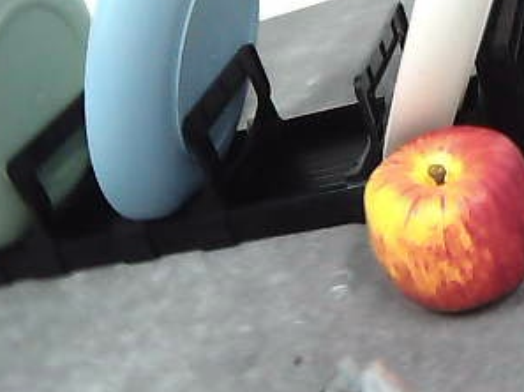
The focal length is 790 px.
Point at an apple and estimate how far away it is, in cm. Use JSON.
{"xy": [450, 203], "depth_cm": 29.5}
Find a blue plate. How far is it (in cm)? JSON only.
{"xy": [177, 4], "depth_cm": 37.1}
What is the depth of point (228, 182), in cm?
45.5
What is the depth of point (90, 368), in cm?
40.3
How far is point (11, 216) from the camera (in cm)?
47.4
